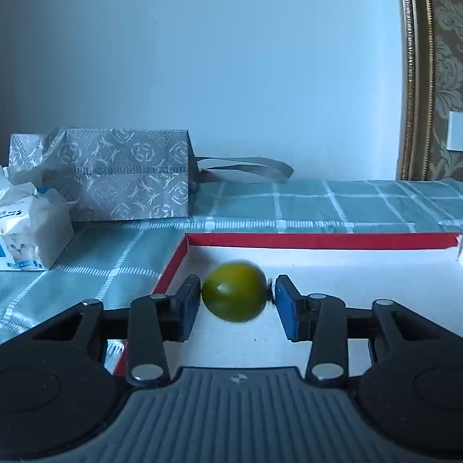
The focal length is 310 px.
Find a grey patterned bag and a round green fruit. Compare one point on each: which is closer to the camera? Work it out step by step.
Grey patterned bag: pixel (110, 175), depth ≈ 39.5 cm
Round green fruit: pixel (234, 291), depth ≈ 13.2 cm
Compare the depths: 13.2 < 39.5
Answer: round green fruit
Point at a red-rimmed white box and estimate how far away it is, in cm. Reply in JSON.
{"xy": [324, 241], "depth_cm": 30.0}
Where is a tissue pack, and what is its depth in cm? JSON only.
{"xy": [10, 231], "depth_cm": 26.7}
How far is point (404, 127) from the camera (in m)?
0.547
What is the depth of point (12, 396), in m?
0.041
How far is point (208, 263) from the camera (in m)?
0.308
